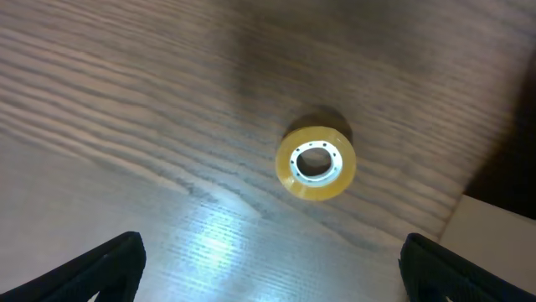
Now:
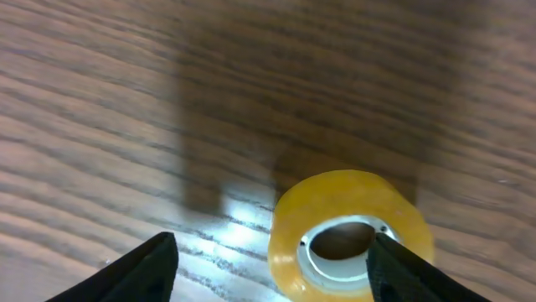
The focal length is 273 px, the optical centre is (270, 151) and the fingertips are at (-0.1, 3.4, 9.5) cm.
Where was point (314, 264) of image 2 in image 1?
[298, 170]
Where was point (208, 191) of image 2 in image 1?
[243, 136]
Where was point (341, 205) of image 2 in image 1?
[311, 136]
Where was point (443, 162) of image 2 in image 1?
[364, 123]
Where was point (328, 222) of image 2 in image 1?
[306, 145]
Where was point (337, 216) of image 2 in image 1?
[309, 140]
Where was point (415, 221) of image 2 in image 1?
[348, 147]
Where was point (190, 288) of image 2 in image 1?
[228, 196]
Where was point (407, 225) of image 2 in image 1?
[342, 146]
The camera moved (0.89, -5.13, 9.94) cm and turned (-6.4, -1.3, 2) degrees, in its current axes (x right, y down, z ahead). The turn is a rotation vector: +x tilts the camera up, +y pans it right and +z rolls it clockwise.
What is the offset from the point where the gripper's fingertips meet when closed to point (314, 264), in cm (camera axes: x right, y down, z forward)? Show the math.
In image 1: (298, 170)
Lens distortion: small
With the camera's turn undone = (298, 170) rotated by (6.4, 1.3, -2) degrees = (304, 138)
Disparity in y = 138 - 264 = -126 px
Pixels from centre = 138 - 151 = -13 px
Depth = (focal length * move down - pixels from centre * move ahead) / disparity = (273 * (-5.13) - (-13) * 9.94) / (-126) = (-1400.49 - (-129.22)) / (-126) = -1271.27 / (-126) = 10.1 cm
Right of the camera = (x - centre x) * depth / focal length = (314 - 270) * 10.1 / 273 = 1.6 cm
Down from the camera = (y - centre y) * depth / focal length = (264 - 151) * 10.1 / 273 = 4.2 cm
Offset = (right, down, depth) - fingertips = (1.6, 4.2, 10.1) - (-0.1, 3.4, 9.5) = (1.7, 0.8, 0.6) cm
Is that point where the fingertips would close? yes
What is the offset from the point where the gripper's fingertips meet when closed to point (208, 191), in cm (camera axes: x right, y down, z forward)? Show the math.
In image 1: (243, 136)
Lens distortion: small
With the camera's turn undone = (243, 136) rotated by (6.4, 1.3, -2) degrees = (248, 106)
Disparity in y = 106 - 191 = -85 px
Pixels from centre = 106 - 151 = -45 px
Depth = (focal length * move down - pixels from centre * move ahead) / disparity = (273 * (-5.13) - (-45) * 9.94) / (-85) = (-1400.49 - (-447.3)) / (-85) = -953.19 / (-85) = 11.2 cm
Right of the camera = (x - centre x) * depth / focal length = (208 - 270) * 11.2 / 273 = -2.5 cm
Down from the camera = (y - centre y) * depth / focal length = (191 - 151) * 11.2 / 273 = 1.6 cm
Offset = (right, down, depth) - fingertips = (-2.5, 1.6, 11.2) - (-0.1, 3.4, 9.5) = (-2.4, -1.8, 1.7) cm
Is that point where the fingertips would close? no
